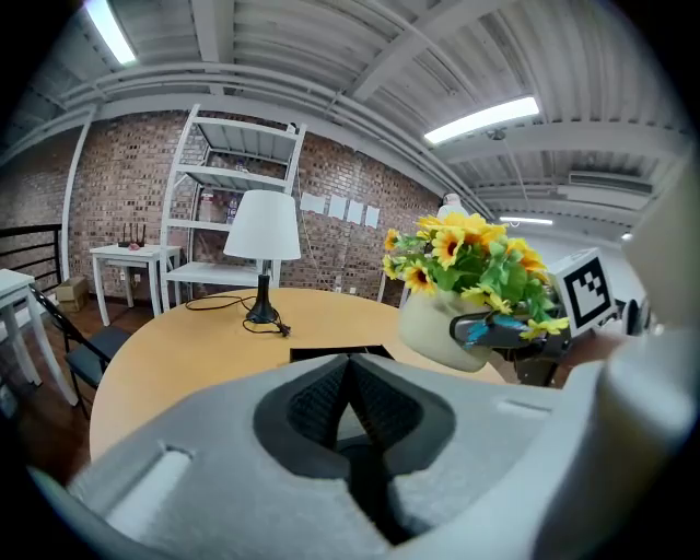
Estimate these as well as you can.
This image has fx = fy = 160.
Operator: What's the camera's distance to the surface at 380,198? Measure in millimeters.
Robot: Roughly 2306 mm.
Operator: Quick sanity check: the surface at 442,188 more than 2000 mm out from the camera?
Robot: Yes.
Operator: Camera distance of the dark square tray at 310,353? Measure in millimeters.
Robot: Roughly 340 mm.
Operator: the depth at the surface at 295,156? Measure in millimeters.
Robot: Roughly 1132 mm.
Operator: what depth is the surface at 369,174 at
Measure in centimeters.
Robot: Roughly 213.3 cm.
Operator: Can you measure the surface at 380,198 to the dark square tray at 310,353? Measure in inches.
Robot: Roughly 96.5 in.
